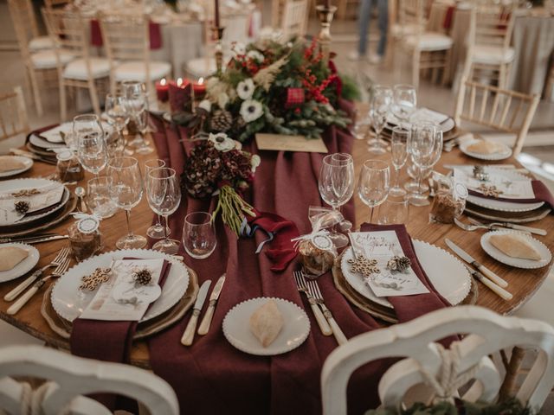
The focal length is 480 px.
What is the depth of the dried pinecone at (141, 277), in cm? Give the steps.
Opposite edges: (132, 277), (152, 277)
Real size across the line of sight ~ 4.4 cm
Apparent size = 152 - 132 = 20 px
Distance = focal length * real size / apparent size = 480 * 4.4 / 20 = 105.6 cm
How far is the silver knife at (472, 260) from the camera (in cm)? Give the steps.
Opposite edges: (444, 240), (507, 287)
Real size across the line of sight ~ 20.3 cm
Apparent size = sqrt((507 - 444)**2 + (287 - 240)**2) = 79 px
Distance = focal length * real size / apparent size = 480 * 20.3 / 79 = 123.3 cm
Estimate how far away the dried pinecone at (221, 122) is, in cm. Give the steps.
Opposite edges: (208, 121), (233, 121)
Real size across the line of sight ~ 9.5 cm
Apparent size = 233 - 208 = 25 px
Distance = focal length * real size / apparent size = 480 * 9.5 / 25 = 182.4 cm
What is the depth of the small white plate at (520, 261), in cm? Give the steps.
Opposite edges: (479, 239), (551, 258)
Real size across the line of sight ~ 19.6 cm
Apparent size = sqrt((551 - 479)**2 + (258 - 239)**2) = 74 px
Distance = focal length * real size / apparent size = 480 * 19.6 / 74 = 127.1 cm
